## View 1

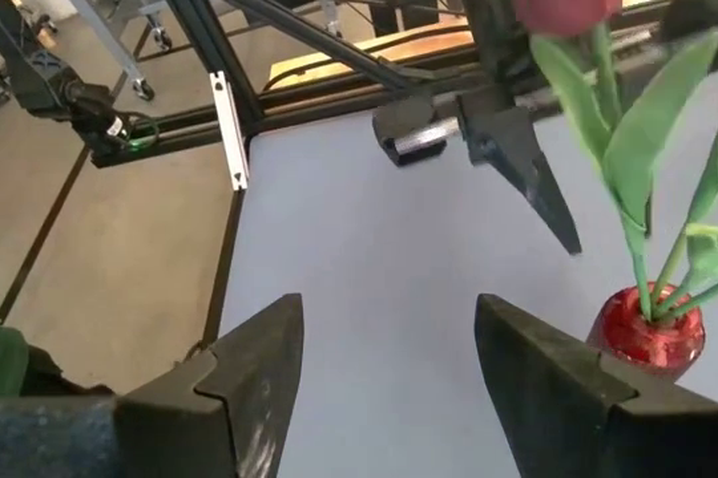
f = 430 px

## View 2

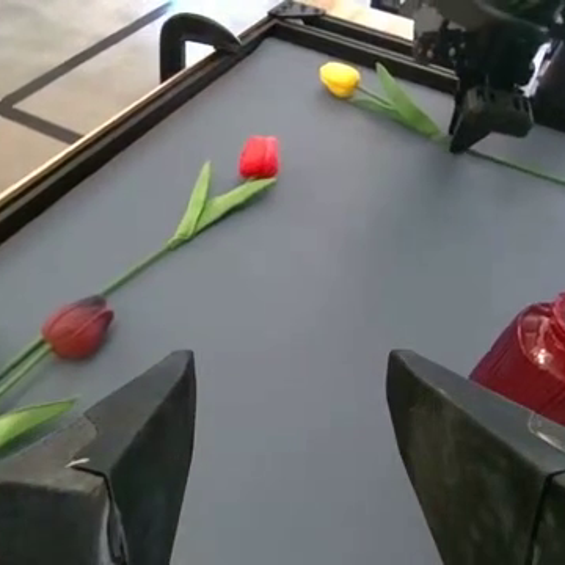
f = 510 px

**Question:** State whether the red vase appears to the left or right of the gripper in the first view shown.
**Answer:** Right.

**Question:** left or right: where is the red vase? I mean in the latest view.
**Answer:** Right.

